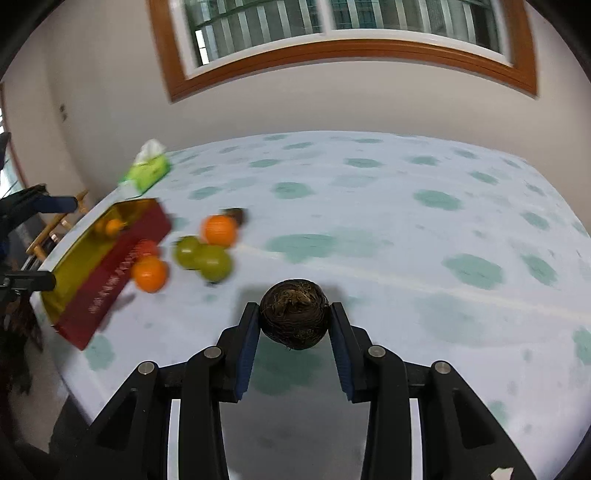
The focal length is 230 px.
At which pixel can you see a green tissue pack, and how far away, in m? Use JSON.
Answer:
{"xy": [146, 172], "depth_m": 0.458}

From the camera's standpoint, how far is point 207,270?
195mm

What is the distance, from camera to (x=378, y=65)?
1.626ft

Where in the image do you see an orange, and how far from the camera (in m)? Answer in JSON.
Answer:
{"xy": [113, 227], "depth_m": 0.308}

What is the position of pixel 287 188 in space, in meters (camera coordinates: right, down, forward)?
(-0.009, -0.091, 0.325)

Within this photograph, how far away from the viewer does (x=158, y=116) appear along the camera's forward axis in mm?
891

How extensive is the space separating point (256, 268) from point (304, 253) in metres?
0.049

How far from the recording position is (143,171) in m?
0.454

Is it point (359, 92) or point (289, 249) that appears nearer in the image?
point (289, 249)

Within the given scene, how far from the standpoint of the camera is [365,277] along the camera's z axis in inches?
7.45

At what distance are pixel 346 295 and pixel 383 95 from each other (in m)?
0.700

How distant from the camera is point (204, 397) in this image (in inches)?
2.15

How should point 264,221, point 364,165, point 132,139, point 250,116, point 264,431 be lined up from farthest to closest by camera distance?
point 132,139, point 250,116, point 364,165, point 264,221, point 264,431

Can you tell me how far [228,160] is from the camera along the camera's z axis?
48.5 cm

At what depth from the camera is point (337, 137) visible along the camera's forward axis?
483 millimetres

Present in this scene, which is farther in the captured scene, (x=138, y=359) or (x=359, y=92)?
(x=359, y=92)

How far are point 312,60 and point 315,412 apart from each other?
0.856 meters

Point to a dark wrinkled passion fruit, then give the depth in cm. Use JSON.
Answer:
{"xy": [294, 319], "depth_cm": 11.1}

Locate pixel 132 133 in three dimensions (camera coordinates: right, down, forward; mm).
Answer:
(-1018, -745, 1025)

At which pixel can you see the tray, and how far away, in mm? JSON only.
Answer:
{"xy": [111, 266], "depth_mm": 209}

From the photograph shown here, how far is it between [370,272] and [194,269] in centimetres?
18.0

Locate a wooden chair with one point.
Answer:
[41,237]
